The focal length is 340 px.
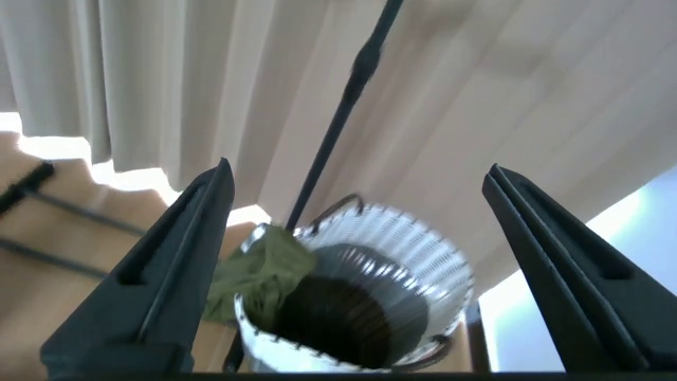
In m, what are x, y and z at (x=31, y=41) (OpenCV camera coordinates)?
(-0.705, -0.350, 0.791)

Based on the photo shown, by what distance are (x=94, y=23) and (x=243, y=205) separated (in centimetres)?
61.4

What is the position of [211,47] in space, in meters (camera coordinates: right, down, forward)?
(-0.278, -0.323, 0.763)

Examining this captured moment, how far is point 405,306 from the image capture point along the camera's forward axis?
0.887 meters

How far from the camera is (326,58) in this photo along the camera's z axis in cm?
77.1

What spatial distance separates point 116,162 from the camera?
1.012 metres

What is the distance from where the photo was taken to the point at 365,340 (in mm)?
948

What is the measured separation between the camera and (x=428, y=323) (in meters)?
0.781

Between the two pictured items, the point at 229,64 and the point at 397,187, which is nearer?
the point at 229,64

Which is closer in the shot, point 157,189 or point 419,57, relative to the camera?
point 419,57

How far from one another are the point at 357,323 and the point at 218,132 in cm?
65.3

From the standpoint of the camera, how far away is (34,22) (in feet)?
2.486

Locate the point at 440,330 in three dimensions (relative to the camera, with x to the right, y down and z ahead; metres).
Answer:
(0.201, 0.267, 0.670)

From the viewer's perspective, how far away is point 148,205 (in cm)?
100.7

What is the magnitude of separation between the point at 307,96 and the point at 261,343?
1.844 feet

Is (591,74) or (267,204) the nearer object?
(591,74)

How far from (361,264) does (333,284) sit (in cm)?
10.7

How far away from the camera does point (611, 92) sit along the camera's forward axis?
70.6 cm

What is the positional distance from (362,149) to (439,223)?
0.336 m

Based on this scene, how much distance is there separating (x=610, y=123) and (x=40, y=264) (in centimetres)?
134.0

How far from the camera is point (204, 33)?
73.3cm
